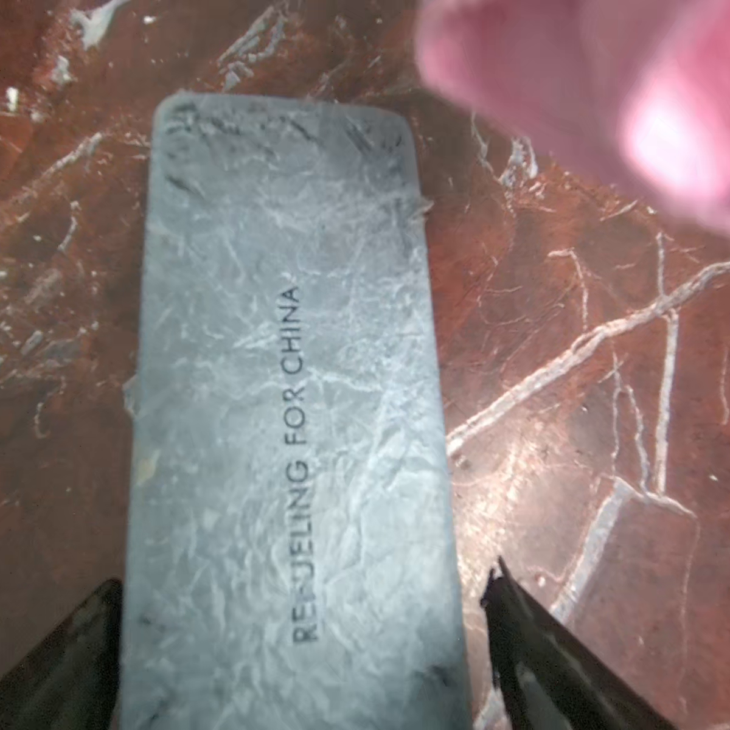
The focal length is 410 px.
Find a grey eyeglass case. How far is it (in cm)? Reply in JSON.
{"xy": [291, 379], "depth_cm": 8.7}
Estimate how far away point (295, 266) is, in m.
0.093
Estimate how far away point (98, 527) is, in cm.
11.2
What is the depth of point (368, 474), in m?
0.085
